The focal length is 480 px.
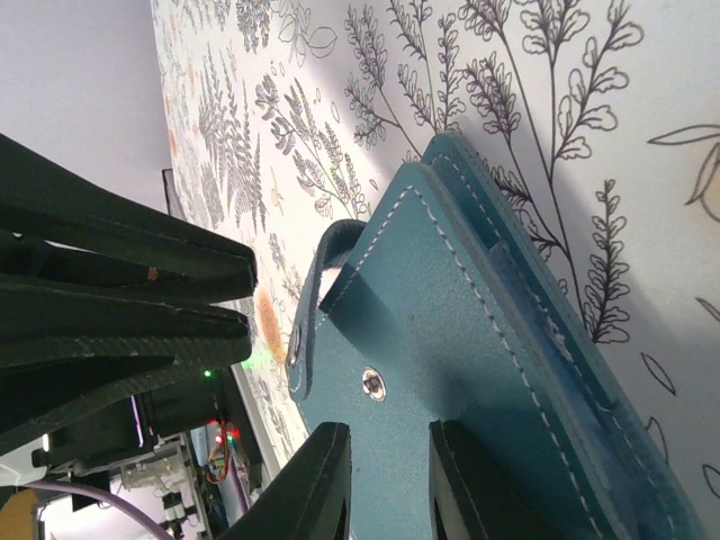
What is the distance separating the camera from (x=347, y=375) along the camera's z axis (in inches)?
4.85

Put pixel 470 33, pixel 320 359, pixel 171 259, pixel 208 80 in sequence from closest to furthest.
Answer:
pixel 470 33 < pixel 171 259 < pixel 320 359 < pixel 208 80

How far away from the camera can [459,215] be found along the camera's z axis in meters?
0.079

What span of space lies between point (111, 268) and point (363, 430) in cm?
7.6

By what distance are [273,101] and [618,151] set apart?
0.156 meters

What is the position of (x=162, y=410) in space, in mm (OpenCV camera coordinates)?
(-167, 119, 416)

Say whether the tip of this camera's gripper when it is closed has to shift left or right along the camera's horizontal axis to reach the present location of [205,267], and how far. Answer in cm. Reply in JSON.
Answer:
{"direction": "left", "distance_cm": 4.3}

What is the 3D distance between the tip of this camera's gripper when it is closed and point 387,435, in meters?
0.019

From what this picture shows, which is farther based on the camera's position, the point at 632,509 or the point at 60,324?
the point at 60,324

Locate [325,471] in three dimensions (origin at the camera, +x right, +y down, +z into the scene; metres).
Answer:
(-0.005, 0.030, 0.072)

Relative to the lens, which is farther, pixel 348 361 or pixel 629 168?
pixel 348 361

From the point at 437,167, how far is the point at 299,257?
0.117 meters

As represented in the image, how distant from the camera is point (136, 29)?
0.515 m

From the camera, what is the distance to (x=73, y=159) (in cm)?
57.9

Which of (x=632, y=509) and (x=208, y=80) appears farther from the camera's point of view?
(x=208, y=80)

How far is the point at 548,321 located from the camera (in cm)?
7.8

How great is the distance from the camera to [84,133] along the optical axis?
0.565 m

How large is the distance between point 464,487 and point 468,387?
19 mm

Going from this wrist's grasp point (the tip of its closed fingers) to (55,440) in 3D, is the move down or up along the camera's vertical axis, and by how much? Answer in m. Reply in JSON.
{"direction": "down", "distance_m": 0.089}

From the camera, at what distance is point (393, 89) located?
113mm

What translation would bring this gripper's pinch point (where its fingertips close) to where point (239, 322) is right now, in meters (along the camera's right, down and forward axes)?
(-0.033, -0.024, 0.009)

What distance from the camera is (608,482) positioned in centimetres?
6.3

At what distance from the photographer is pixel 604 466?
0.066m

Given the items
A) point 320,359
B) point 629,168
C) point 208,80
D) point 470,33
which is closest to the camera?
point 629,168

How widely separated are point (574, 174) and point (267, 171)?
17.1cm

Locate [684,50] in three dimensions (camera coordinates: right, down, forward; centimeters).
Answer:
(3.8, -2.6, 5.4)
